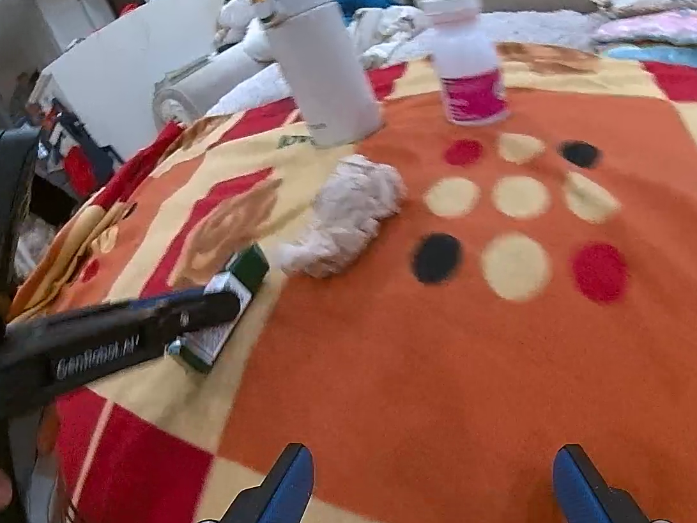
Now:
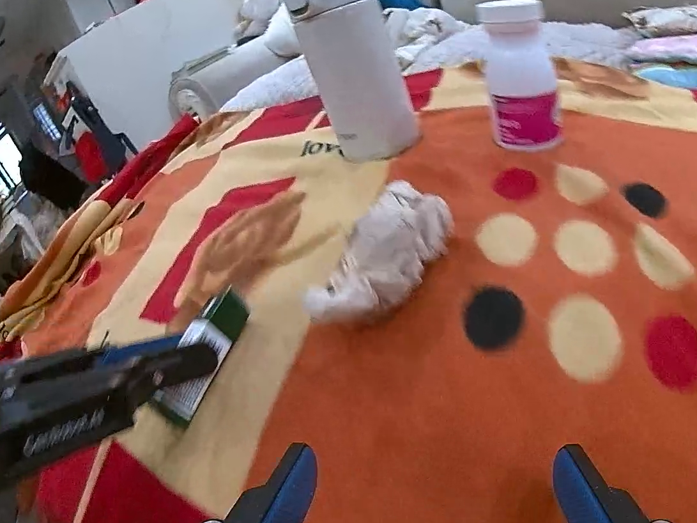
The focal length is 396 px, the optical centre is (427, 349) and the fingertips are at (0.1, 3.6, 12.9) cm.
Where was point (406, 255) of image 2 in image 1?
[360, 212]
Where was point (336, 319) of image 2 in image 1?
[302, 268]
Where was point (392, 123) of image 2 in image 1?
[357, 112]
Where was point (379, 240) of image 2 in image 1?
[336, 201]
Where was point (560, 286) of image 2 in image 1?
[496, 228]
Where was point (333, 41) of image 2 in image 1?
[300, 45]
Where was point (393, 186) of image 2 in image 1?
[348, 158]
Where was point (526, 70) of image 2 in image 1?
[468, 54]
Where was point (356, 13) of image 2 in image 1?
[318, 17]
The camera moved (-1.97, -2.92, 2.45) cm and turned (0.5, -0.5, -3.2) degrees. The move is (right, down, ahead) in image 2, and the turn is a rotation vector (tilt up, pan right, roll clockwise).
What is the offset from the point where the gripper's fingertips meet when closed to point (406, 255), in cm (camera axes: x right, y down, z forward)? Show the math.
Same point in image 1: (360, 212)
Lens distortion: too large to triangulate
Depth ≈ 16.8 cm
Right of the camera = (x - centre x) · depth / focal length = (406 - 427) · 16.8 / 396 = -0.9 cm
Down from the camera = (y - centre y) · depth / focal length = (255 - 349) · 16.8 / 396 = -4.0 cm
From the fingertips = (right, down, depth) - fingertips = (-0.9, -4.0, 16.8) - (0.1, 3.6, 12.9) = (-1.0, -7.6, 3.9) cm
Between the fingers? no
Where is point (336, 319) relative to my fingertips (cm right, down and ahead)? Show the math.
Same point in image 1: (302, 268)
Lens distortion: too large to triangulate
Depth ≈ 16.1 cm
Right of the camera = (x - centre x) · depth / focal length = (336 - 427) · 16.1 / 396 = -3.7 cm
Down from the camera = (y - centre y) · depth / focal length = (319 - 349) · 16.1 / 396 = -1.2 cm
From the fingertips = (right, down, depth) - fingertips = (-3.7, -1.2, 16.1) - (0.1, 3.6, 12.9) = (-3.8, -4.8, 3.2) cm
Between the fingers? no
